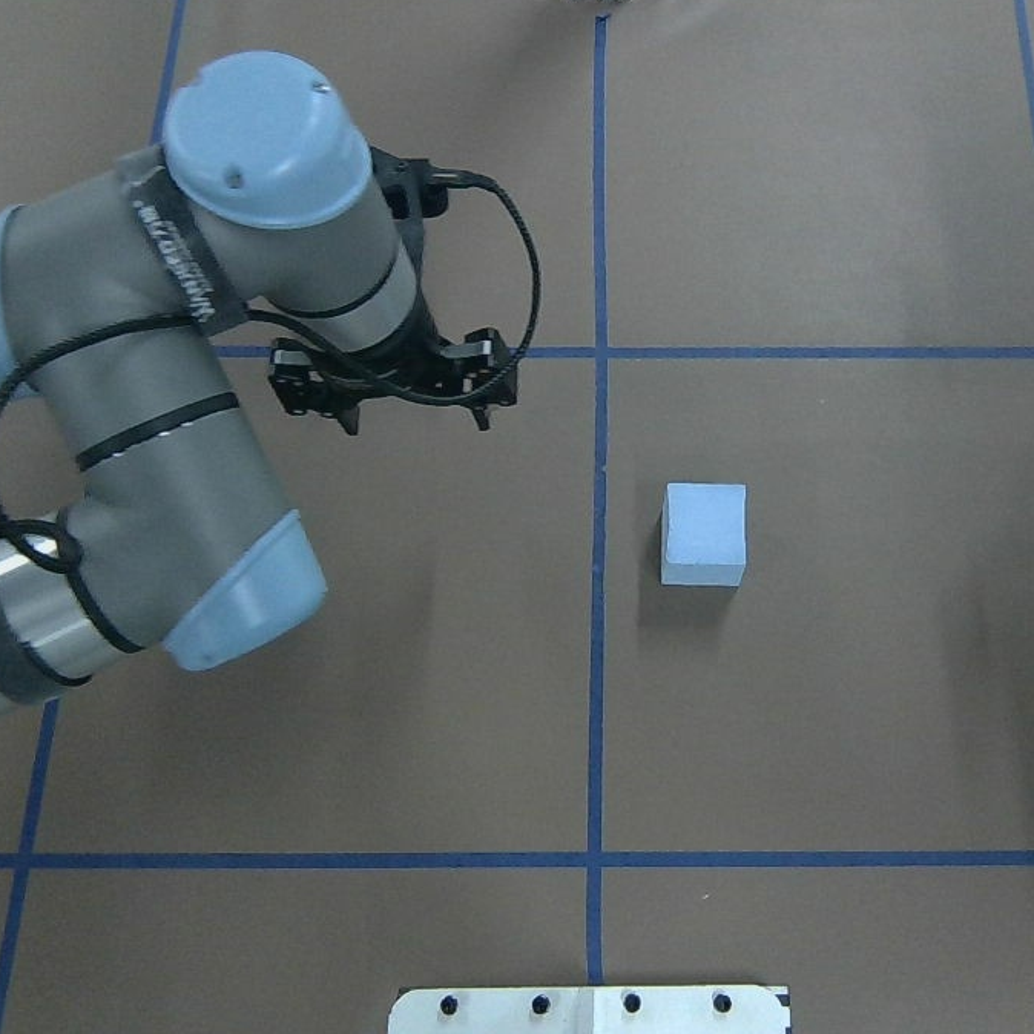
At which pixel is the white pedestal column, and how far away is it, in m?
(411, 1008), 0.709 m
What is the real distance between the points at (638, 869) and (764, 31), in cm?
76.1
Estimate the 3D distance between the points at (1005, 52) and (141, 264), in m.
0.859
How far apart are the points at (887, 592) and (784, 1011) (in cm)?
30.5
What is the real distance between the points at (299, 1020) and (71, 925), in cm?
17.3
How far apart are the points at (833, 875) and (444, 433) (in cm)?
44.6
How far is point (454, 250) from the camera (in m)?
0.931
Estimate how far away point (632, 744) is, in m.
0.788
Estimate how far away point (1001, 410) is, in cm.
88.8
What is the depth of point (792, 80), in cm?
99.9
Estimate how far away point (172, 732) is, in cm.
78.7
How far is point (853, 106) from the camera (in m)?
0.989
